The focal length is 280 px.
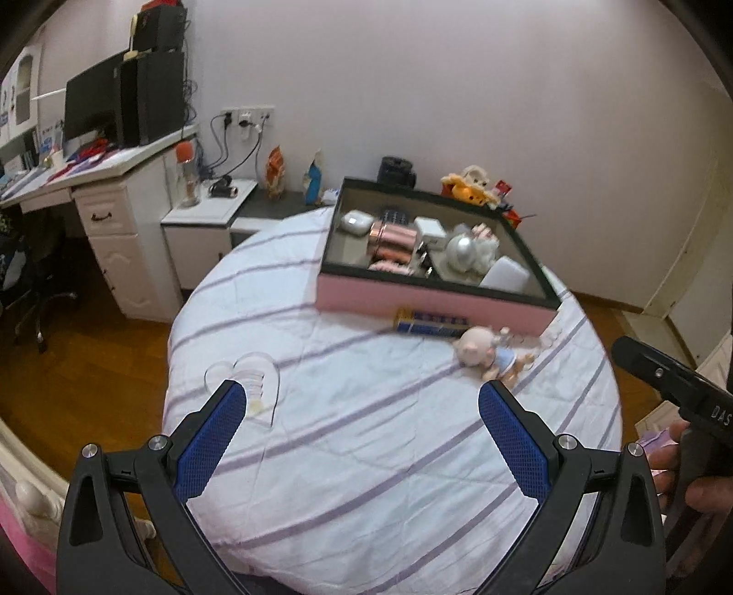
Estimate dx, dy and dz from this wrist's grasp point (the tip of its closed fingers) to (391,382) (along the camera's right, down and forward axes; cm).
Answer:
(2.7, 3.6, 10.6)

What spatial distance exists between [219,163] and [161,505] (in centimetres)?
136.3

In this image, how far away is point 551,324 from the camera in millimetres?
327

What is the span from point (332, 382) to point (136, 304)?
118.8 centimetres

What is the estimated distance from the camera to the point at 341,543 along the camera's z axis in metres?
0.14

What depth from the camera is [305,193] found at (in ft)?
3.52

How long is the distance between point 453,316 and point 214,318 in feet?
0.80

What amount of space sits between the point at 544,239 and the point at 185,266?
6.068 ft

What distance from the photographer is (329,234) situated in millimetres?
289

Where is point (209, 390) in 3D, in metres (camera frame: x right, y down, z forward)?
(-0.122, 0.073, 0.199)

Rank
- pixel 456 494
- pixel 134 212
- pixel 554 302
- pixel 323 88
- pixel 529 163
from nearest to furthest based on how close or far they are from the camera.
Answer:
1. pixel 456 494
2. pixel 554 302
3. pixel 134 212
4. pixel 323 88
5. pixel 529 163

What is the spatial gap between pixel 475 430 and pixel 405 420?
65 millimetres

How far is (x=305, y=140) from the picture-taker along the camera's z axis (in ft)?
3.42

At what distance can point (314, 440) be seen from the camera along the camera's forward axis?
18.8 centimetres

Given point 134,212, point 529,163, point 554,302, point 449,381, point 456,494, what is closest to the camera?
point 456,494

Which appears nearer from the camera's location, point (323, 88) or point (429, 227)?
point (429, 227)

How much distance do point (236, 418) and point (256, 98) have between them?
124.5cm

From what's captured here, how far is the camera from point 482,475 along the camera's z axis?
0.18 metres

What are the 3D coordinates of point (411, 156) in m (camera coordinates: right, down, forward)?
(0.225, -0.627, 1.095)

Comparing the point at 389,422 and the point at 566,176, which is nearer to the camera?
the point at 389,422

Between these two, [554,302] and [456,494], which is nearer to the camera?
[456,494]

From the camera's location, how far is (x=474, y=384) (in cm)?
24.7

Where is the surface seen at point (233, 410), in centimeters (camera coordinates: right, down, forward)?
(-4.8, 4.2, 9.5)

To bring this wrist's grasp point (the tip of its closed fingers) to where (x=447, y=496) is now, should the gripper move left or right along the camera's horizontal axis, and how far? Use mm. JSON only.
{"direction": "right", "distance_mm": 66}

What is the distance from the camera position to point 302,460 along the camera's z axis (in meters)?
0.17

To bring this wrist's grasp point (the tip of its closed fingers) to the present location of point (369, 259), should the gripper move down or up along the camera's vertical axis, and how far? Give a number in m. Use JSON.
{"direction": "up", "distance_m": 0.088}

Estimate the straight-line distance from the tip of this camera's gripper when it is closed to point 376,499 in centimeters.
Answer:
10.9
